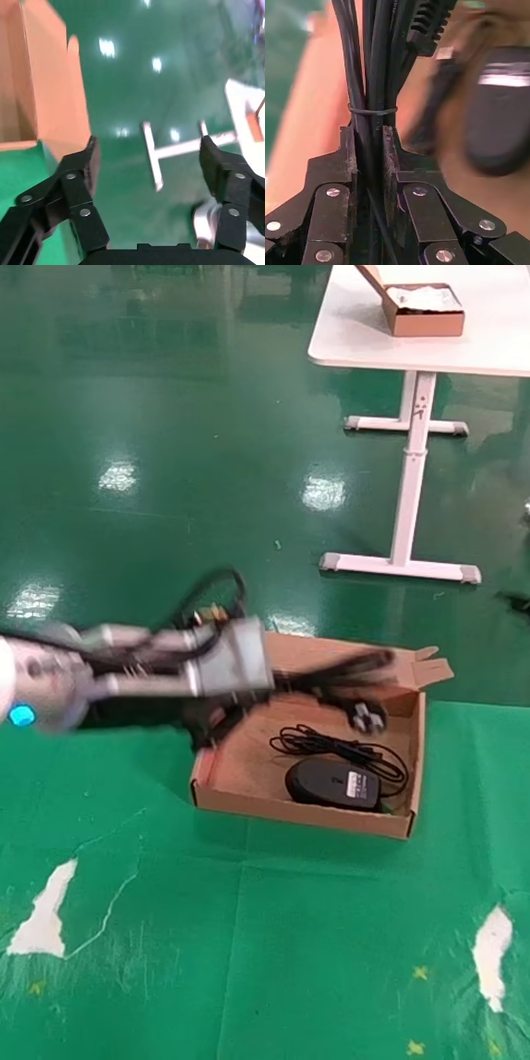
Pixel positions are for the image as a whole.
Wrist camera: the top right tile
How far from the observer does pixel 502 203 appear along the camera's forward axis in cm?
32.6

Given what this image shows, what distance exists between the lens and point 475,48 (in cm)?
36.8

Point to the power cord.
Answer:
(368, 13)

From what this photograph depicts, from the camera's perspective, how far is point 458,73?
371mm

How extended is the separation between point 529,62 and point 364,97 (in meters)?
0.211

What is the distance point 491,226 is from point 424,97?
278 millimetres

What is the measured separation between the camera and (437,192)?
0.410 feet

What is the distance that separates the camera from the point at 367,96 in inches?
6.04

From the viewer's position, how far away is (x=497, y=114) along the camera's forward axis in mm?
327

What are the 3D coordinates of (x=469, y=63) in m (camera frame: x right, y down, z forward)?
(0.062, -0.062, 0.369)

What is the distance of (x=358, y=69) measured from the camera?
0.152 meters

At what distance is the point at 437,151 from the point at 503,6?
133 millimetres

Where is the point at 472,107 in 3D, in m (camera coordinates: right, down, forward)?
(0.060, -0.021, 0.342)

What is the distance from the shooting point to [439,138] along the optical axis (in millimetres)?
366
